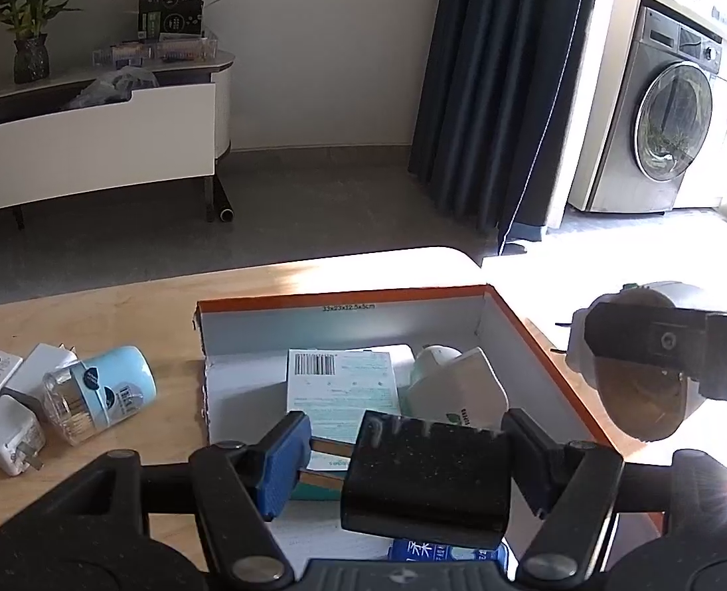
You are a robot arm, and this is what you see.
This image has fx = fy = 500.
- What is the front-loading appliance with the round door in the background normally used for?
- It is normally used for washing clothes.
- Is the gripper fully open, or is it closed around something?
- The gripper is closed around a black, block-shaped object.
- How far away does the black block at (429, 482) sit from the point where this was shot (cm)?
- Approximately 11.5 cm.
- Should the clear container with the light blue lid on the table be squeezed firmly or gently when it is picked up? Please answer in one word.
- Gently
